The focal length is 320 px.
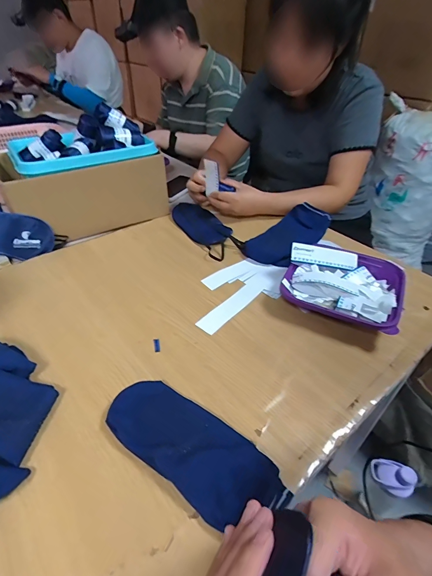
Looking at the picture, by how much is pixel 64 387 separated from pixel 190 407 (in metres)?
0.169

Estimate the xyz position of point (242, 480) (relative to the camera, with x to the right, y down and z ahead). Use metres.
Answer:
(0.027, 0.192, 0.325)

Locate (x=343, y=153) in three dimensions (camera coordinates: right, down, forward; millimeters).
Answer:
(316, -335, 808)

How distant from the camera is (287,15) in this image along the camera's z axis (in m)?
0.647

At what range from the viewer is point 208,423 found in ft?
1.237

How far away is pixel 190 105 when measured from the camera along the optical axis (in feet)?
4.264

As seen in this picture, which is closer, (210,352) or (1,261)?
(210,352)

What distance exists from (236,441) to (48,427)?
0.222 metres

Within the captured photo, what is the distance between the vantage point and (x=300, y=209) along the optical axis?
748mm

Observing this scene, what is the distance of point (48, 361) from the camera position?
0.453 meters

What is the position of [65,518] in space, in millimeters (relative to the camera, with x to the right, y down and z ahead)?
(-145, 222, 313)

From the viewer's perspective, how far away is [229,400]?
0.414 meters

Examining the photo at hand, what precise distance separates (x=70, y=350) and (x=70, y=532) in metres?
0.227

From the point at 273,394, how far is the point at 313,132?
676mm

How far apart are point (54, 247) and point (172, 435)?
0.488 meters

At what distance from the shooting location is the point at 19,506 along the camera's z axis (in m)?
0.320

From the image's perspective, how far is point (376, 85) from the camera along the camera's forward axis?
774mm

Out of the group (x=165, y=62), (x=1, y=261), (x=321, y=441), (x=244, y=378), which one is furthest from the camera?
(x=165, y=62)

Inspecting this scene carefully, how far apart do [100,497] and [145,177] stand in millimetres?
597

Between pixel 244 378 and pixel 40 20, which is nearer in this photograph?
pixel 244 378

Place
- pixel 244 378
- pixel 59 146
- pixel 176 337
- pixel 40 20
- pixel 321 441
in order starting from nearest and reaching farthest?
pixel 321 441, pixel 244 378, pixel 176 337, pixel 59 146, pixel 40 20

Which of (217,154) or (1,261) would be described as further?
(217,154)

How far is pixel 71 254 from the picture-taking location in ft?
2.167
